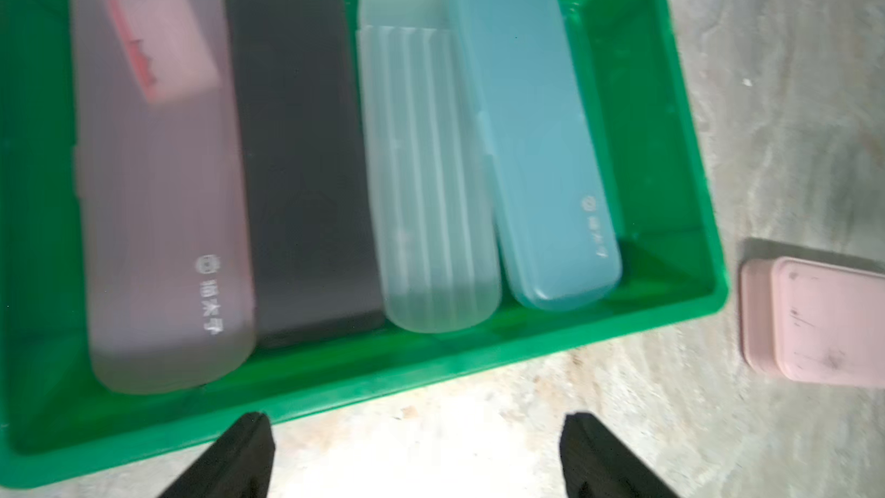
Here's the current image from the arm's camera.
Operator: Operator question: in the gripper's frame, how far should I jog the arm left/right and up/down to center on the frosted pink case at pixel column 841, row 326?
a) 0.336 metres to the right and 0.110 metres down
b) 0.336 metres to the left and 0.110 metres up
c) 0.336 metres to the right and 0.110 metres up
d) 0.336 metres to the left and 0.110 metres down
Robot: a) 0.336 metres to the right and 0.110 metres down
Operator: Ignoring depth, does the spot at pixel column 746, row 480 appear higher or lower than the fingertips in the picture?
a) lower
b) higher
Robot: a) lower
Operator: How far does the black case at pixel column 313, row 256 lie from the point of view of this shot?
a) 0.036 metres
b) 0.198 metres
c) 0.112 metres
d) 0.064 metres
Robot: b) 0.198 metres
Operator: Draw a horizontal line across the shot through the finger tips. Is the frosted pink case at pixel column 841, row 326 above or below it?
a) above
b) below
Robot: a) above
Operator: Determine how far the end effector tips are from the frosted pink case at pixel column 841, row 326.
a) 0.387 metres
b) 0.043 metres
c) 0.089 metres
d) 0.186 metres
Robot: a) 0.387 metres
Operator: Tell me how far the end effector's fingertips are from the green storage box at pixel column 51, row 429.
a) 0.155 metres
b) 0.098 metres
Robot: a) 0.155 metres
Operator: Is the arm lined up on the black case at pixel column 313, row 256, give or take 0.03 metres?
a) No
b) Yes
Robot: a) No
